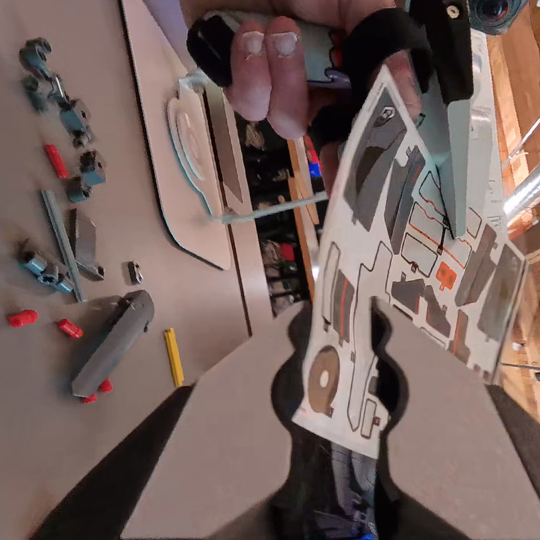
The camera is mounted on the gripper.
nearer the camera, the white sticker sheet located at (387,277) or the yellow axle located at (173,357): white sticker sheet
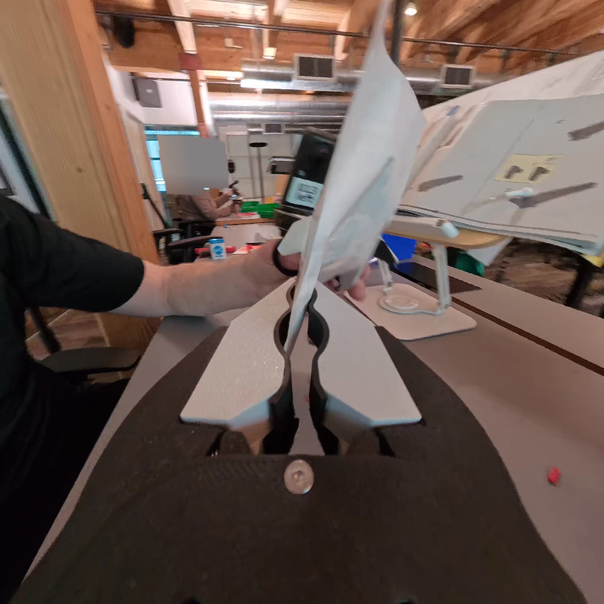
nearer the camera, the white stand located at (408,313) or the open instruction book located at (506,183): open instruction book
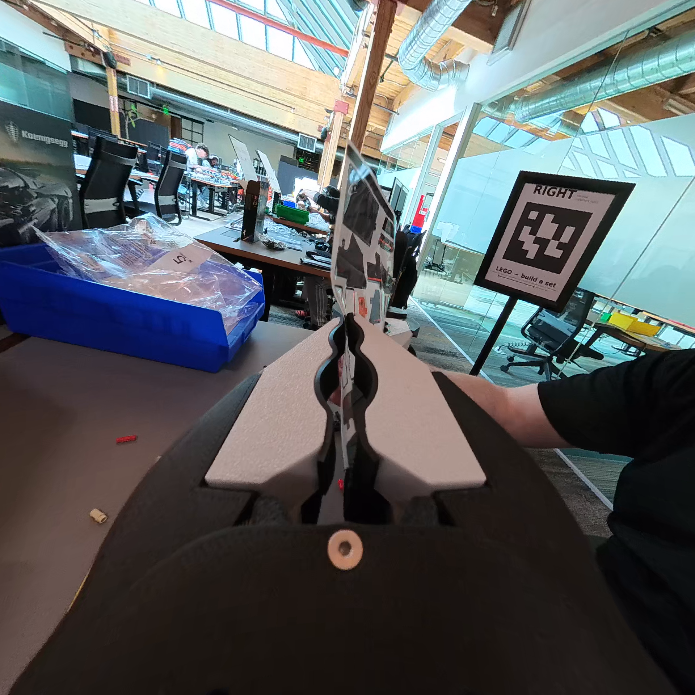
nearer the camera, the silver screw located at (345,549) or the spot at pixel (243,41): silver screw located at (345,549)
